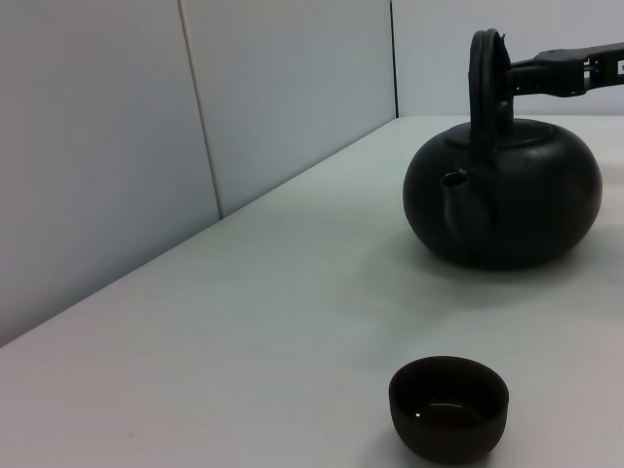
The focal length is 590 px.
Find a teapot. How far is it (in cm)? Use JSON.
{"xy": [503, 189], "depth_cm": 36.7}
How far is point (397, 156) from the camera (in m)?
0.696
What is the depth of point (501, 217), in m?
0.369
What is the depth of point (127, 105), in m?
0.472
